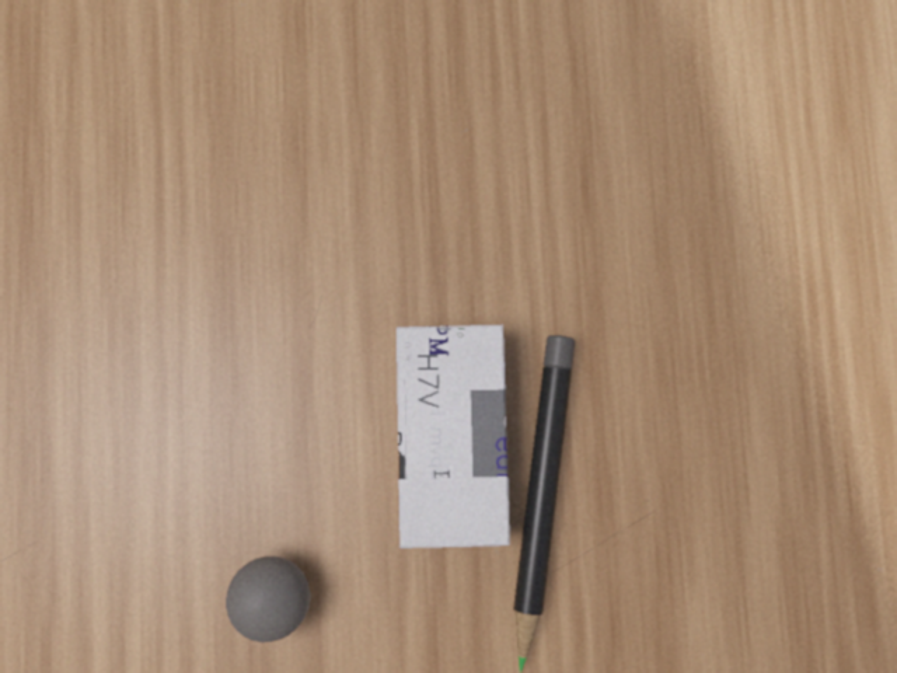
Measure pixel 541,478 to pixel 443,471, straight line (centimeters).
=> 4 cm.
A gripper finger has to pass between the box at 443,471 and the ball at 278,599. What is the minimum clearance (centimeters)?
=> 4 cm.
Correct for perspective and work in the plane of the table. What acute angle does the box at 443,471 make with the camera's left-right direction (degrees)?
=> 89 deg.
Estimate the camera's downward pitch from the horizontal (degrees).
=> 84 deg.
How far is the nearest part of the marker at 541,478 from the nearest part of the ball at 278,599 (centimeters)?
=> 8 cm.
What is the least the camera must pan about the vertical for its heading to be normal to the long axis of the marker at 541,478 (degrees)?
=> 82 deg.
